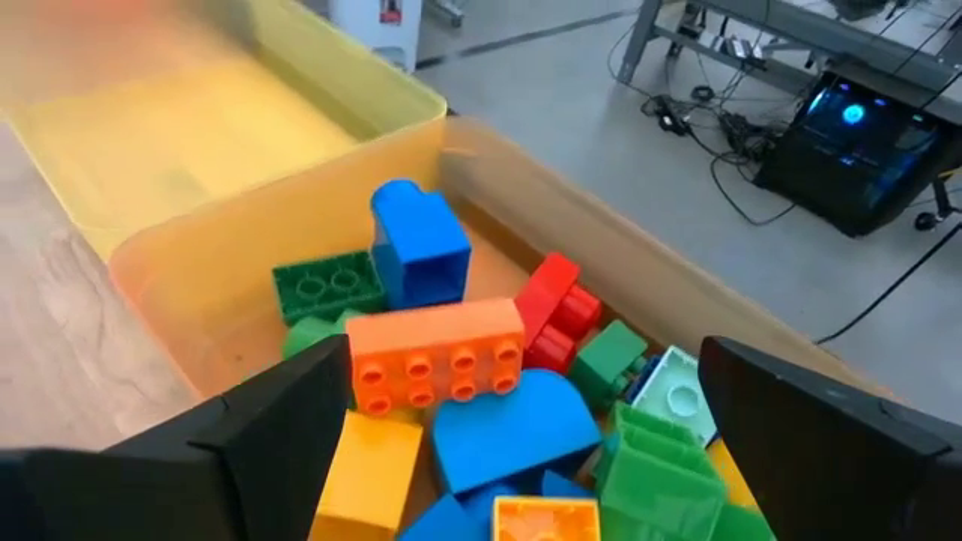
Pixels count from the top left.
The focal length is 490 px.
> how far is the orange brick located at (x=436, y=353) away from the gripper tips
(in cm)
7.1
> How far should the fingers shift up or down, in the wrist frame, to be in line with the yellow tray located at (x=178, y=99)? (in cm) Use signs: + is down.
-5.0
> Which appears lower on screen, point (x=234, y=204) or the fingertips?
the fingertips
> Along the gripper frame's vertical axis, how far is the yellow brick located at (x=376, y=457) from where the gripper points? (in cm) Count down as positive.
+6.9
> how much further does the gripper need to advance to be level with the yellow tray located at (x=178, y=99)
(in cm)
27.9
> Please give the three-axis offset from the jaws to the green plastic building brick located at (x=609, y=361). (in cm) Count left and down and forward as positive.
[-4.7, +6.0, +9.7]
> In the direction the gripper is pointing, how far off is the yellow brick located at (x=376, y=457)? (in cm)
4.5
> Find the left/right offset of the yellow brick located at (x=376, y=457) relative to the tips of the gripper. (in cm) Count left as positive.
+5.0
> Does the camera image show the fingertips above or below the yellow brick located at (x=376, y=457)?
above
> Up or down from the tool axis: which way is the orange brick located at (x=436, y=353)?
down
